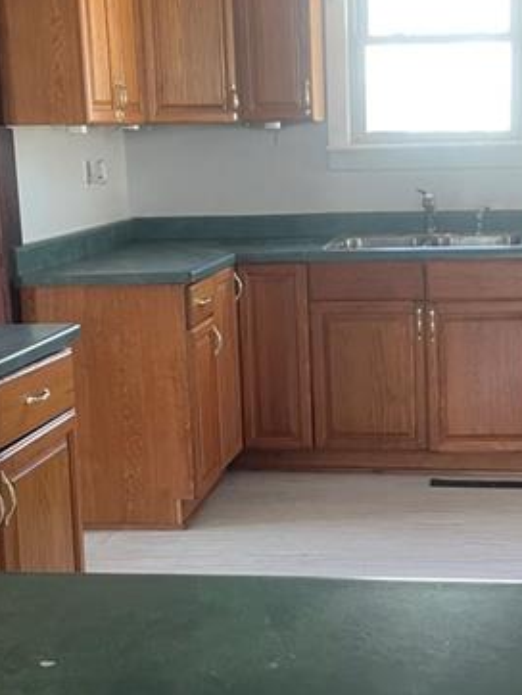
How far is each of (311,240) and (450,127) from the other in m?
0.79

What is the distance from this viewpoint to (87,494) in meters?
3.73

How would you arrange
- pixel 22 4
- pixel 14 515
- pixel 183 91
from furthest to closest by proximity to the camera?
pixel 183 91 → pixel 22 4 → pixel 14 515

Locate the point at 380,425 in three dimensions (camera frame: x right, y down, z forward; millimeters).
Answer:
(473, 304, 4134)

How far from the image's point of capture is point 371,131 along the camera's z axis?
4600 millimetres

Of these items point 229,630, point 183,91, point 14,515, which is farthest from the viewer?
point 183,91

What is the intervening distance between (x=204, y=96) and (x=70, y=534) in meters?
2.06

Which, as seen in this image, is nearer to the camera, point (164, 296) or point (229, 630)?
point (229, 630)

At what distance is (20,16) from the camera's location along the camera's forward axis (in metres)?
3.50

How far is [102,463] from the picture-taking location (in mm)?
3704

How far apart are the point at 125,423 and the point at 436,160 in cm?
183

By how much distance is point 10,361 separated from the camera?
2.37 meters

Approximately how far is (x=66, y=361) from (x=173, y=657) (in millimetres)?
1840

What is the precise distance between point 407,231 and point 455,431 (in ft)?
3.16

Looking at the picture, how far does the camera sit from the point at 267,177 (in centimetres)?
466

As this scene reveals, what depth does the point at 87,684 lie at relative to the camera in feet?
2.88

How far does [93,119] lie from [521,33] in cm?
194

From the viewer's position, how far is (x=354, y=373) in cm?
412

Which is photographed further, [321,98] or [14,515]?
[321,98]

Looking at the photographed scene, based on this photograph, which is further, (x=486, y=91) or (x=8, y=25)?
(x=486, y=91)

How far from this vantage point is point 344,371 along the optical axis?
4.13 metres

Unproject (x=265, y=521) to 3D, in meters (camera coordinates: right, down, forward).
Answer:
(0.02, 0.62, 3.80)

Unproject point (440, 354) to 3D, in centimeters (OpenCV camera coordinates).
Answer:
(69, 3, 403)
